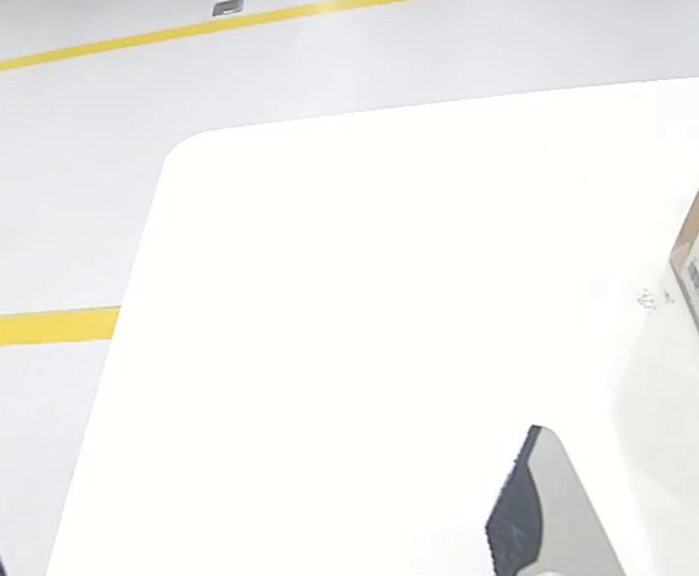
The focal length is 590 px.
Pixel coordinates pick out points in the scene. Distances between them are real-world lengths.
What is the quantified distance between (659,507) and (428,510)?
0.423 feet

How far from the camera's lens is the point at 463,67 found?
1.985 meters

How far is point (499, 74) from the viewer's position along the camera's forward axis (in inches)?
76.44

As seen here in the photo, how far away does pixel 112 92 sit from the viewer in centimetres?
207.6

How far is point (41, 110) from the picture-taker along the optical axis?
2054 mm

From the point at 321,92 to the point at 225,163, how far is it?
1.389 meters

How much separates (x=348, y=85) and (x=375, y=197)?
4.870 feet

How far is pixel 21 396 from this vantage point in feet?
3.839

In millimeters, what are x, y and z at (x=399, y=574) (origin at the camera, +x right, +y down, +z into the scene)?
(31, 163, 327)

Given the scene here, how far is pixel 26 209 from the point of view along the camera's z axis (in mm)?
1661

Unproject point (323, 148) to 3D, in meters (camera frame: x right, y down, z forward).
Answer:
(-0.029, -0.140, 0.639)

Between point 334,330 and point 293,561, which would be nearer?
point 293,561

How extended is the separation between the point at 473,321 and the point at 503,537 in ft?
1.169

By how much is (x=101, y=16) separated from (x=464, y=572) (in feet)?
9.131

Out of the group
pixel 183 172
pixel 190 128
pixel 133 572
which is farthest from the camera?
pixel 190 128

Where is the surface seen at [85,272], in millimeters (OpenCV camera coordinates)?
(-669, -51, 1450)

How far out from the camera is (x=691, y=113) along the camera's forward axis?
2.050ft

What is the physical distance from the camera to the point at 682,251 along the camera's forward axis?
0.471 m

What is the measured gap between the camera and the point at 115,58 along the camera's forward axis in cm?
225.5

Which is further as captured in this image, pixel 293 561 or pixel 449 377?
pixel 449 377

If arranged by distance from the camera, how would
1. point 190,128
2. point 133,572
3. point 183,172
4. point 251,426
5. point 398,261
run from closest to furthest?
point 133,572, point 251,426, point 398,261, point 183,172, point 190,128

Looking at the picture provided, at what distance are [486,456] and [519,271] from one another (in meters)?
0.169

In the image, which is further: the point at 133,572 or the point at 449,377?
the point at 449,377
